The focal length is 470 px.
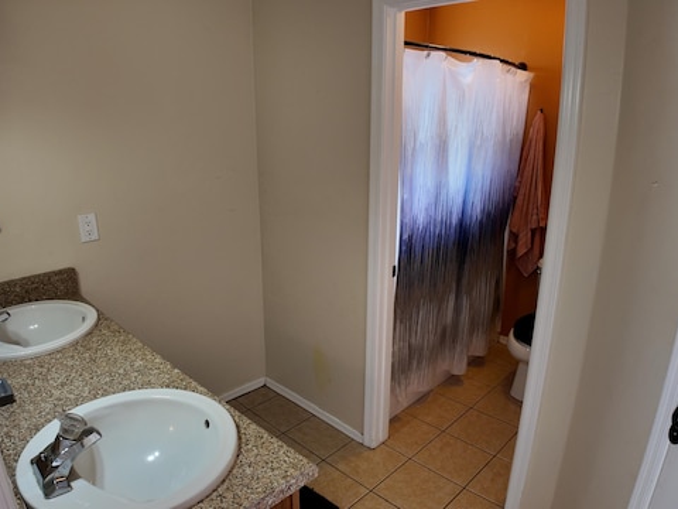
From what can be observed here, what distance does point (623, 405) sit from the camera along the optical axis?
1300mm

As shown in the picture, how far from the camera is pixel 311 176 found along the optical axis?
2.20m

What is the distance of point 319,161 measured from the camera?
2.15 meters

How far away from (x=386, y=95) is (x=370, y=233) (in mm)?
566

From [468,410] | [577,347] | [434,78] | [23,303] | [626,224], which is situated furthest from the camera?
[468,410]

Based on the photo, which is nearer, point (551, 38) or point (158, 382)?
point (158, 382)

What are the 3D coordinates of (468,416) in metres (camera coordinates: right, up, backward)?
(0.71, -0.89, -2.60)

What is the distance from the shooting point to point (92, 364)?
4.66ft

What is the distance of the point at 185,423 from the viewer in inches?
47.0

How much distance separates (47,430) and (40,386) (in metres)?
0.27

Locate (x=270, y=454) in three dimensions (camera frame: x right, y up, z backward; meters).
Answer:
(-0.15, -0.45, -1.04)

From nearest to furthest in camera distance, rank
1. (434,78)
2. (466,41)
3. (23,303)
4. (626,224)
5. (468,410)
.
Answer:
(626,224), (23,303), (434,78), (468,410), (466,41)

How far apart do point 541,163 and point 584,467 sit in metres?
2.00

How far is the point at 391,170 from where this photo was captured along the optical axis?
6.38 ft

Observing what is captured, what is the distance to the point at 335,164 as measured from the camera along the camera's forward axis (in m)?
2.09

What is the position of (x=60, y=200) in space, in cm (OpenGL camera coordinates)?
(-112, 22, -184)

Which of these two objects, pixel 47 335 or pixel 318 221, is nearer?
pixel 47 335

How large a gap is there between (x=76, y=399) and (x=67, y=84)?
1229 millimetres

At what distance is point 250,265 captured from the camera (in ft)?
8.45

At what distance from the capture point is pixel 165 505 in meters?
0.88

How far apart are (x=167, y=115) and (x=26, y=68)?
553 millimetres

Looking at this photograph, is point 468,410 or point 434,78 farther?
point 468,410

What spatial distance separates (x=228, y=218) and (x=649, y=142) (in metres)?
1.82
